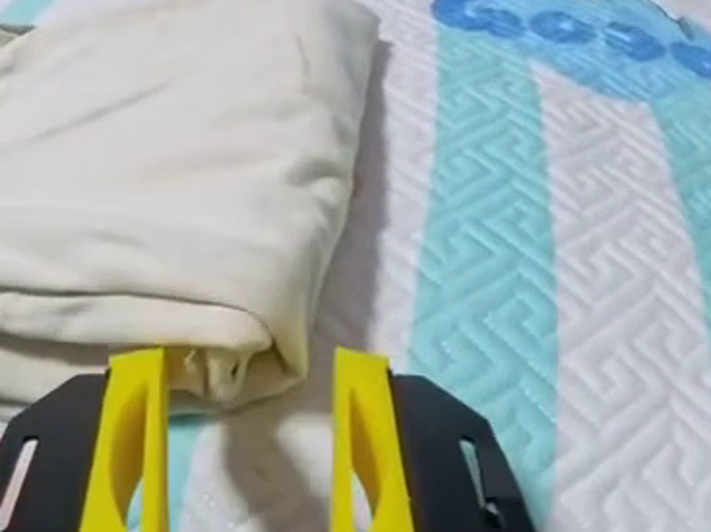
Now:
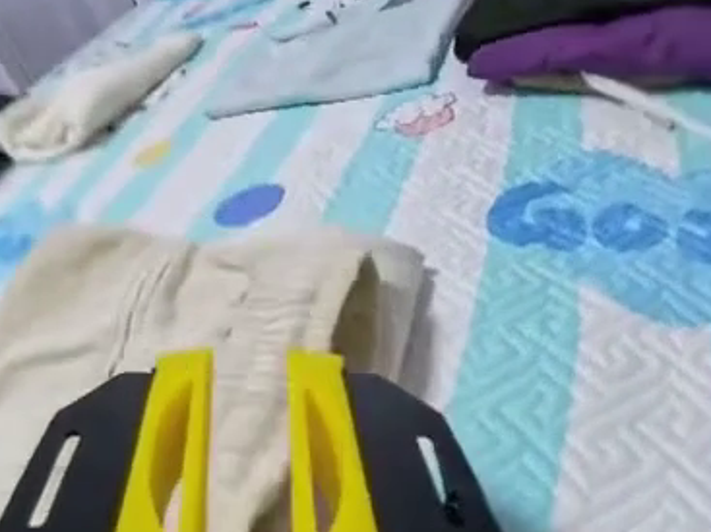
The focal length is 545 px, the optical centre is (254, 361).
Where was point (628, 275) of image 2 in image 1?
[570, 60]
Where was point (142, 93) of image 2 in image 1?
out of view
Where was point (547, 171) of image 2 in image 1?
out of view
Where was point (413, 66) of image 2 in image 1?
out of view
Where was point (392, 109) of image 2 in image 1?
out of view
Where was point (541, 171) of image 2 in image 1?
out of view
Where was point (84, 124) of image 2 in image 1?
out of view
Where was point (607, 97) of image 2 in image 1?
out of view
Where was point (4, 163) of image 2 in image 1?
out of view
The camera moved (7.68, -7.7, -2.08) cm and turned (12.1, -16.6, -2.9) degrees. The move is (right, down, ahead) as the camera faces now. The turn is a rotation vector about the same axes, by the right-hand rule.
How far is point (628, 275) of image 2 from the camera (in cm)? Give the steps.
Same point in image 1: (570, 60)
Lens distortion: too large to triangulate
Depth by eye ≈ 27.6 cm
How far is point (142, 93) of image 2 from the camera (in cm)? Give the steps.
Same point in image 1: out of view, so can't triangulate
Depth by eye ≈ 82.1 cm
